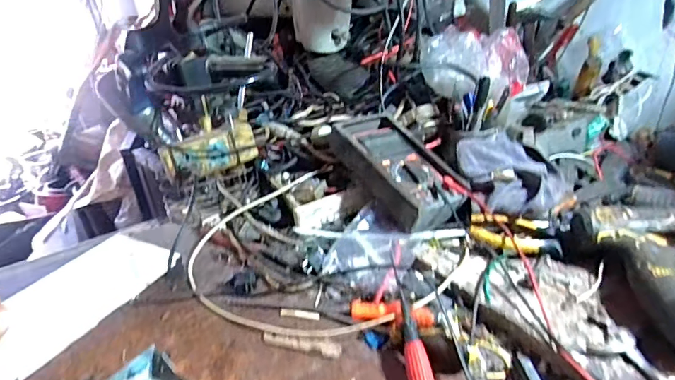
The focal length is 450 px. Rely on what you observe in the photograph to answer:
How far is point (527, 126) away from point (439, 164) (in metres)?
0.208

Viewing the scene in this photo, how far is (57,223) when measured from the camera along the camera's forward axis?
1.835 metres

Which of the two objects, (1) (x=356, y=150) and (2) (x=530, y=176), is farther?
(1) (x=356, y=150)

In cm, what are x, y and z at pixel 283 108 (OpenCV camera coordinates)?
(-10.4, -15.7, 86.7)

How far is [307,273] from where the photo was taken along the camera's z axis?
1.861ft

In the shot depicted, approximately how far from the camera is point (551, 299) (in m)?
0.484

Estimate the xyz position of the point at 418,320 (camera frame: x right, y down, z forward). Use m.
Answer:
(0.086, 0.139, 0.473)

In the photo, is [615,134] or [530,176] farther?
[615,134]

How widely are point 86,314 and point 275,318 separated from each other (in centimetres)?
20.7

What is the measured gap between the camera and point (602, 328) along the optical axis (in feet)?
1.434

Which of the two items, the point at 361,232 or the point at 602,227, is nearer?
the point at 602,227

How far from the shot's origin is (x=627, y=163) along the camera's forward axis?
70.9 centimetres

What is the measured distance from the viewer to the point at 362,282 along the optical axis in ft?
1.768

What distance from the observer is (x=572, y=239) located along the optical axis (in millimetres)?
546

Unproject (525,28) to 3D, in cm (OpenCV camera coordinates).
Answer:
(39.1, -33.5, 93.8)

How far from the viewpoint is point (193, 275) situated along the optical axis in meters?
0.602

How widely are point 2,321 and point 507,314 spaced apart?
1.766 feet

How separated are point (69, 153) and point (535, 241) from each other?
7.599ft

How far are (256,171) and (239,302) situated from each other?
273 mm

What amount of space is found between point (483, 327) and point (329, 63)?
69.8cm

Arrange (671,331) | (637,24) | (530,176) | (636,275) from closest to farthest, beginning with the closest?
(671,331)
(636,275)
(530,176)
(637,24)

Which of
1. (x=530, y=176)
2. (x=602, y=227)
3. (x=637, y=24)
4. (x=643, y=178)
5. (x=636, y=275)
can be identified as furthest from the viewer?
(x=637, y=24)

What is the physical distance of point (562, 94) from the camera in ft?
2.851
